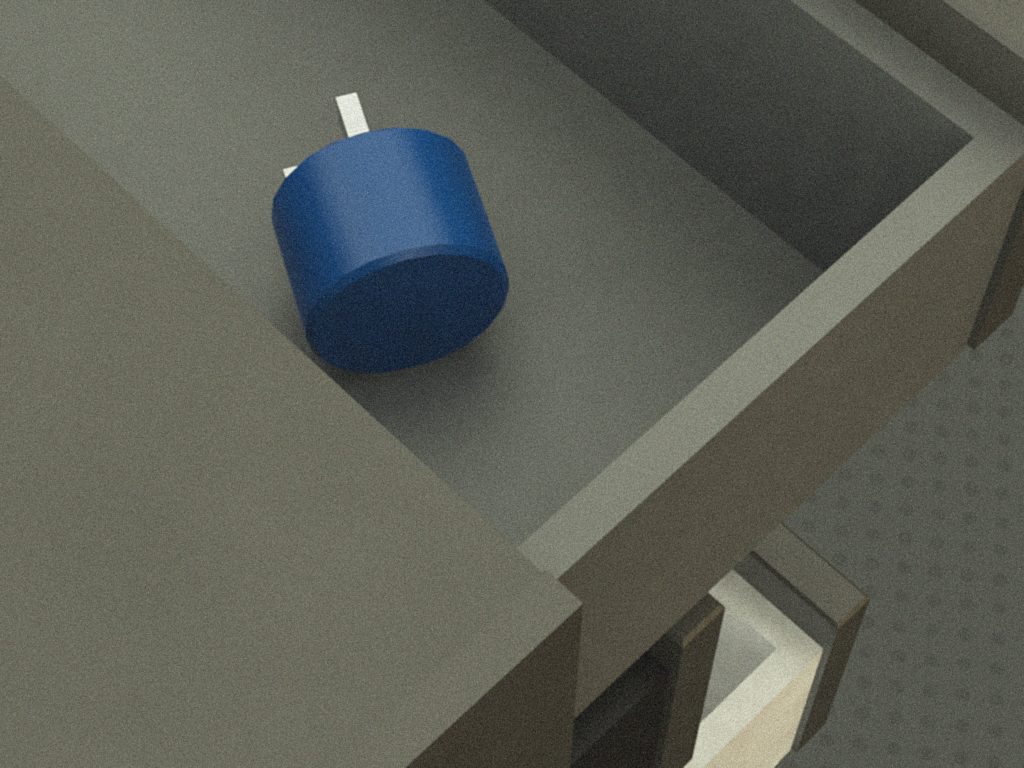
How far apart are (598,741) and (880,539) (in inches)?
17.52

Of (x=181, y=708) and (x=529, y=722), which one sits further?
(x=529, y=722)

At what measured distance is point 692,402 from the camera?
350 millimetres

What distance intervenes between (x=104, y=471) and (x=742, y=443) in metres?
0.107

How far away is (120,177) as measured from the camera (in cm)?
45.3

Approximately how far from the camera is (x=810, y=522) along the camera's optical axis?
854 mm

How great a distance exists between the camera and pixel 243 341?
0.326 meters

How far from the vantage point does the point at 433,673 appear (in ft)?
0.981

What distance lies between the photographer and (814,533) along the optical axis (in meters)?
0.852

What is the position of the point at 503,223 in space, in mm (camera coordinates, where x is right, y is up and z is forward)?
(-2, 33, 448)

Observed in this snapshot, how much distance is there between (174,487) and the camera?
31.4cm

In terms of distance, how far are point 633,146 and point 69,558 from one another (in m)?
0.189

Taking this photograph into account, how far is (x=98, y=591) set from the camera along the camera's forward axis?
0.306m

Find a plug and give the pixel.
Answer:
(387, 247)

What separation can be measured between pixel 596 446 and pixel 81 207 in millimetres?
125

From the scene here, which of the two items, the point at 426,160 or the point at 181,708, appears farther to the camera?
the point at 426,160

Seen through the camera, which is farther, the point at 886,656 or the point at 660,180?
the point at 886,656

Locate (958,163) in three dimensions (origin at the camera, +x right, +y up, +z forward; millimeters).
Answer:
(76, 37, 373)
